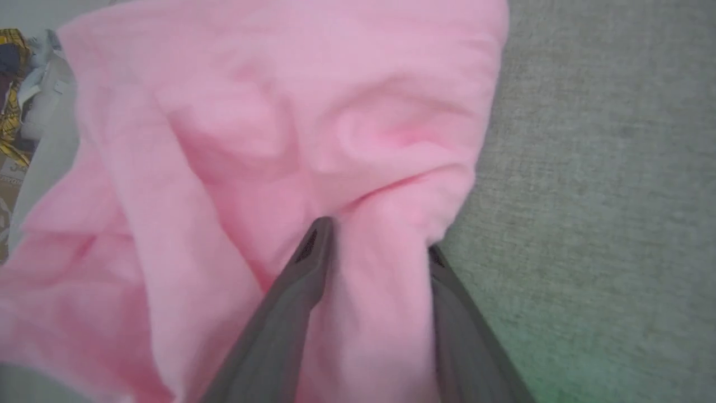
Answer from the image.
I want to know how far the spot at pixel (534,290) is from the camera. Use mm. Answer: 84 mm or so.
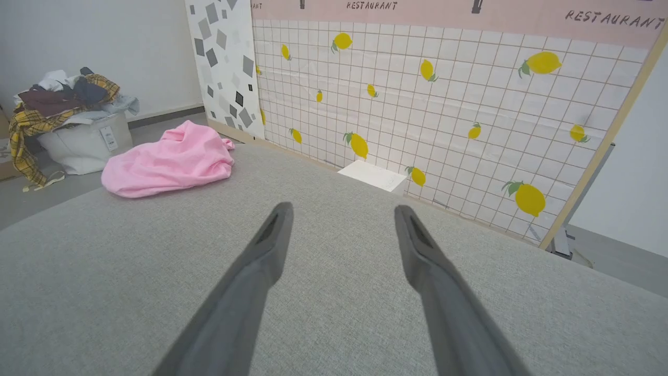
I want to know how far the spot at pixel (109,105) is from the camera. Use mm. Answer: 1155 mm or so.
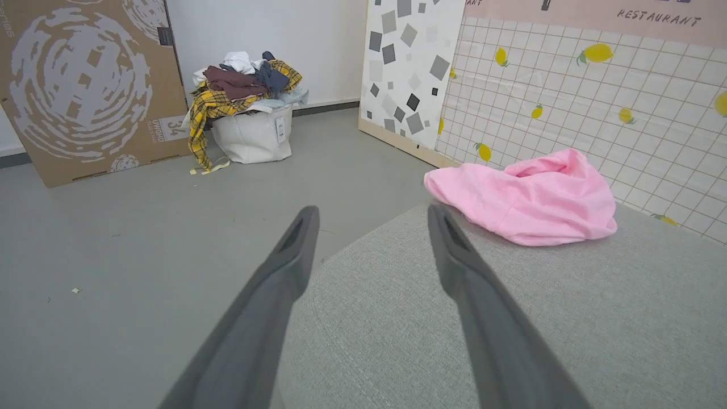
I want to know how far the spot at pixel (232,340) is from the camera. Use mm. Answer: 60 mm or so.
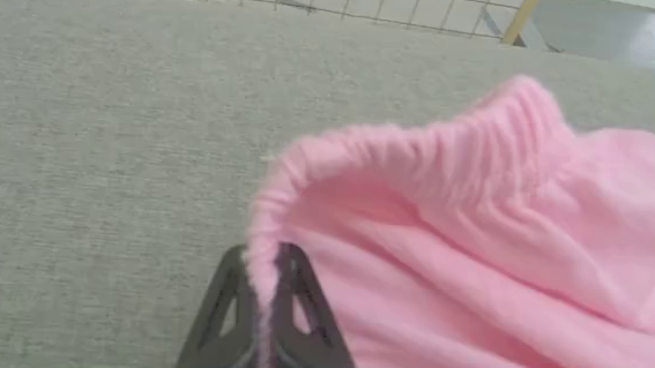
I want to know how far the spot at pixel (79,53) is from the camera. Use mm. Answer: 234 mm or so.
